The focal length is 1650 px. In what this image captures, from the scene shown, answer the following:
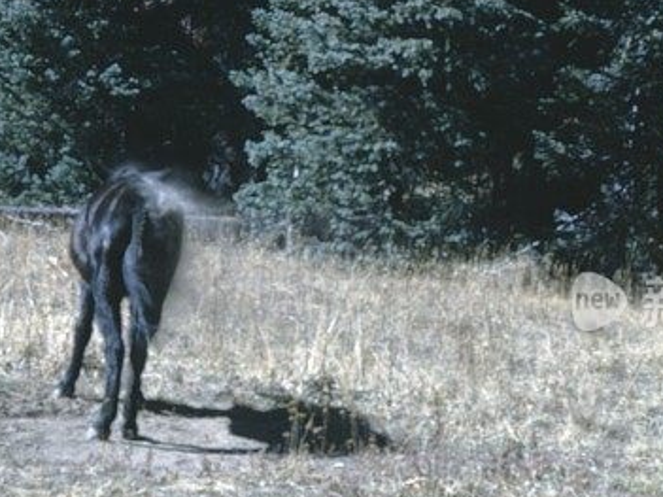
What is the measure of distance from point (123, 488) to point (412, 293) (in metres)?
8.22

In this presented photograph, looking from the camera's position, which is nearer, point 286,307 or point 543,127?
point 286,307

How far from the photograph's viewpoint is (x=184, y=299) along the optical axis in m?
13.2

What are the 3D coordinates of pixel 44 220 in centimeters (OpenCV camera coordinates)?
(-338, -34, 1928)

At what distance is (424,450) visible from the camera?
10181 millimetres

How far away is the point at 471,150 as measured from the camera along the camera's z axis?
21.1 m

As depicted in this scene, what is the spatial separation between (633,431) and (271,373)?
2.57 metres

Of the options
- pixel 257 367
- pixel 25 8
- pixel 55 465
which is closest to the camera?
pixel 55 465

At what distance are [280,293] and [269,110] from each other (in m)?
6.60

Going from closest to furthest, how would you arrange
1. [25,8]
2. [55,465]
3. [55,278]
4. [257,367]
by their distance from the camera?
[55,465] → [257,367] → [55,278] → [25,8]

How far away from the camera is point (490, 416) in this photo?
11154 mm

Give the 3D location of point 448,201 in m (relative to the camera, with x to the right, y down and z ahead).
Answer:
(1.50, -0.60, 21.31)

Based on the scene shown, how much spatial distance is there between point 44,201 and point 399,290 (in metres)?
10.1

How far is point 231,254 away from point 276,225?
2.94 m

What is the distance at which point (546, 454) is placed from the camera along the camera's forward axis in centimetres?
1026

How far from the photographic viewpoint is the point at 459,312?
50.9 feet

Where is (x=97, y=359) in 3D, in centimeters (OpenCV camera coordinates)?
(-171, 81, 1194)

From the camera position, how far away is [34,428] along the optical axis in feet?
33.0

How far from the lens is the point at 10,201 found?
82.2ft

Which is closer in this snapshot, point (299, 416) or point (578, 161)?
point (299, 416)

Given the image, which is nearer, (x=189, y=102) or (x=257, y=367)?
(x=257, y=367)

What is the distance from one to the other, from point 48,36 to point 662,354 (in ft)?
45.4

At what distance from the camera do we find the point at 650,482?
9.72 metres
